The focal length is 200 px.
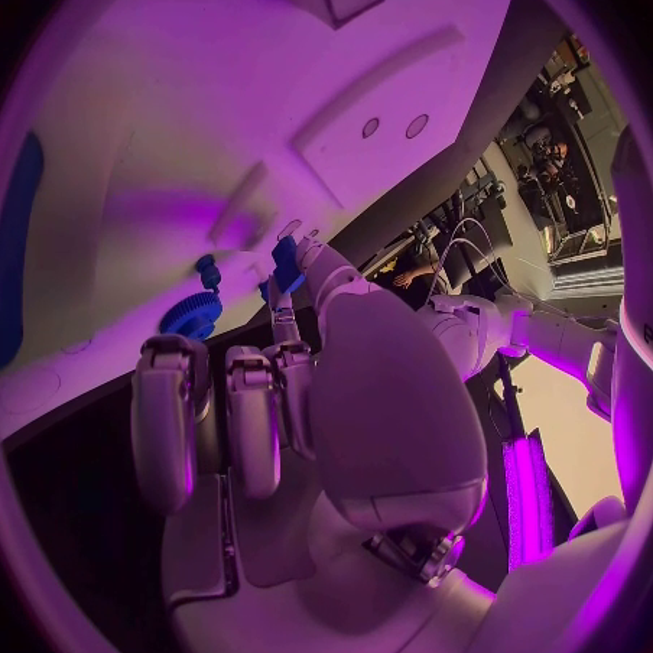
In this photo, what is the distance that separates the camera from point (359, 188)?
156 mm

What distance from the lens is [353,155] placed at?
11.0cm

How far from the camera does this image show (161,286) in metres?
0.103

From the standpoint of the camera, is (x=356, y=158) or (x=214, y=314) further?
(x=214, y=314)

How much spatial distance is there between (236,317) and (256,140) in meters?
0.232

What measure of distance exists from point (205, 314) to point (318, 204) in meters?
0.125

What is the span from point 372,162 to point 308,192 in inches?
2.15

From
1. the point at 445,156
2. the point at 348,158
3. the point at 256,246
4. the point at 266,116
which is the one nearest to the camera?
the point at 266,116

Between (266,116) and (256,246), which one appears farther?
(256,246)

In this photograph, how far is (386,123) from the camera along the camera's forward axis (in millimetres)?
94

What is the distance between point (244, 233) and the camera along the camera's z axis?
0.377 feet

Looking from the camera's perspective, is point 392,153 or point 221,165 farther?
point 392,153

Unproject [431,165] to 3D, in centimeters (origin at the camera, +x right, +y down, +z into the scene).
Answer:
(15.2, -18.9, 22.2)

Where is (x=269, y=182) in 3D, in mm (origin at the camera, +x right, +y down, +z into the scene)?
(-31, -62, 92)

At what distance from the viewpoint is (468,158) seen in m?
0.260

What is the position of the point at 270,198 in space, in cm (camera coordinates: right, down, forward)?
(-3.3, -6.1, 10.4)

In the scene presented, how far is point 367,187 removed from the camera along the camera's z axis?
0.165 meters

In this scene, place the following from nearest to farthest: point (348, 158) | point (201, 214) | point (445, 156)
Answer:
point (201, 214) → point (348, 158) → point (445, 156)

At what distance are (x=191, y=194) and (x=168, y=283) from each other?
0.063 meters

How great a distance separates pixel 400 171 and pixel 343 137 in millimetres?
112

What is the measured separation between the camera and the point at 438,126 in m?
0.121

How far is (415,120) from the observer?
0.332 feet
